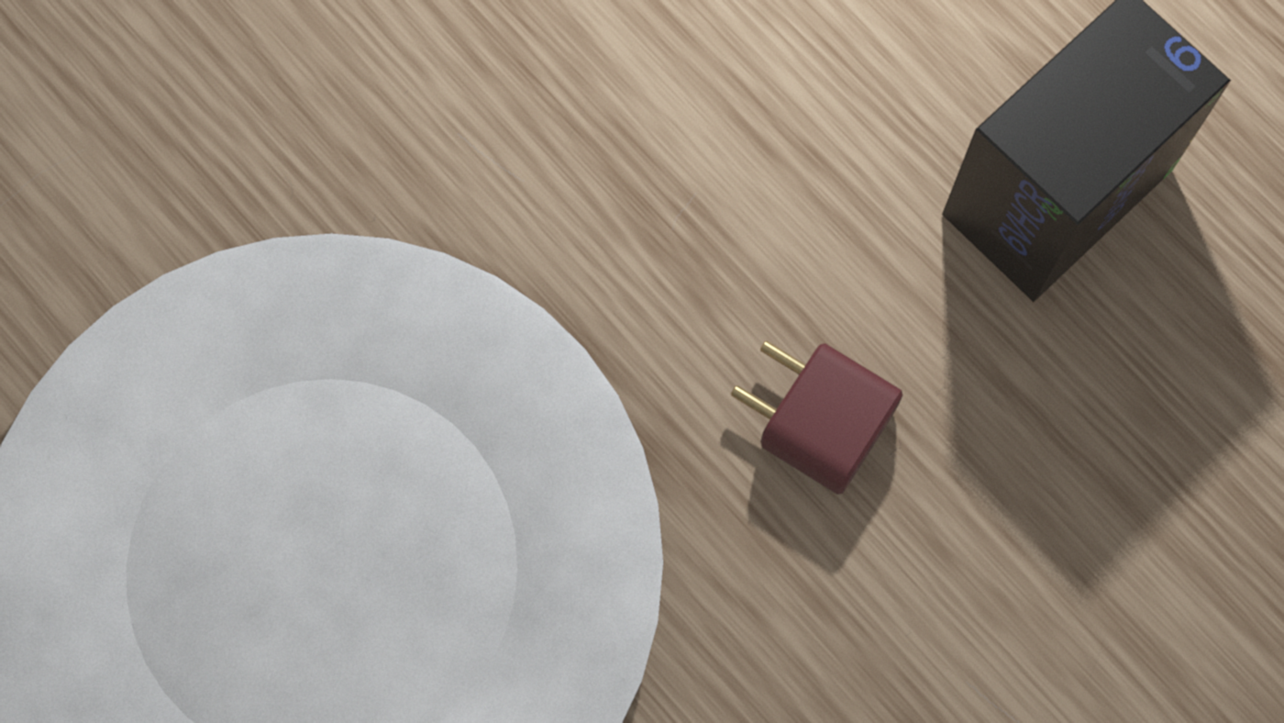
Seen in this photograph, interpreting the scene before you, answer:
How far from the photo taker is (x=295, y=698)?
74.9cm

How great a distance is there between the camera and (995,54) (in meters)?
0.819

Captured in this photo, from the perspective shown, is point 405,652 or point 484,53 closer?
point 405,652

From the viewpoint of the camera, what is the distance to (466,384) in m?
0.774

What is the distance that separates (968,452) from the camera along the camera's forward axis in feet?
2.551

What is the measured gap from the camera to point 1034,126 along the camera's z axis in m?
0.723

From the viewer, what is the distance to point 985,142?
725 millimetres

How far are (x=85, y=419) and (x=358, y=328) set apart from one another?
97mm

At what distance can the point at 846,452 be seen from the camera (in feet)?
2.468

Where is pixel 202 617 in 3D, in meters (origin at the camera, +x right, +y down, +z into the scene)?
(-0.148, 0.086, 0.756)

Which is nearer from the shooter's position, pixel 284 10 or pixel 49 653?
pixel 49 653

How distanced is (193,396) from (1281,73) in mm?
407

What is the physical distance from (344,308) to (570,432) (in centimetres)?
9.1

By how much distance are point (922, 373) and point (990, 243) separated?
51 millimetres

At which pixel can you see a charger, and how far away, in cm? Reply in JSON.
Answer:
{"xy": [825, 415], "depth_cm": 75.6}

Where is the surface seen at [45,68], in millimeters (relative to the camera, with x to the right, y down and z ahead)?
(-216, -106, 815)

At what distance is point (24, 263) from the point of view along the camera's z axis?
31.28 inches

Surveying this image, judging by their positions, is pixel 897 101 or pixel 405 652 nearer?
pixel 405 652
